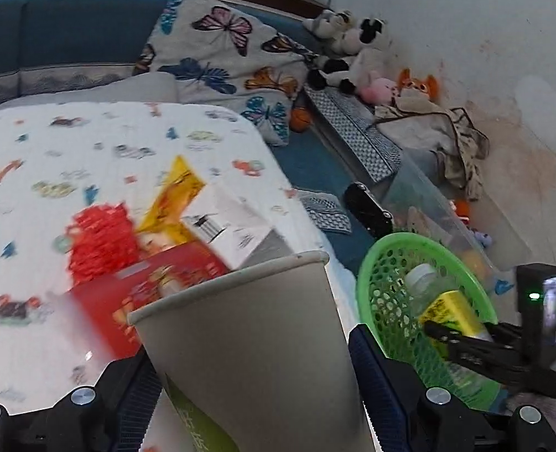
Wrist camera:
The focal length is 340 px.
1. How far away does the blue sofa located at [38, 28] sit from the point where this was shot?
77.6 centimeters
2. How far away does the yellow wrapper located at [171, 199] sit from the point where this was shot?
30.8 centimeters
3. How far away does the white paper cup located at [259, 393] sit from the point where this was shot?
7.9 centimeters
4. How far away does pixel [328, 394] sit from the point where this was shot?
8.5 centimeters
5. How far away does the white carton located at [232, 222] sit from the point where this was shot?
24.5 centimeters
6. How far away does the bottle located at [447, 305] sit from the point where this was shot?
33.5 centimeters
